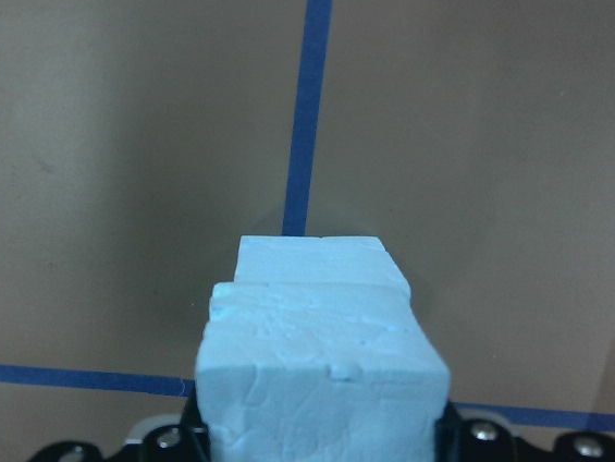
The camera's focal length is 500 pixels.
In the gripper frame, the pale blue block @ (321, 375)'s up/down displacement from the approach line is 17 mm up.
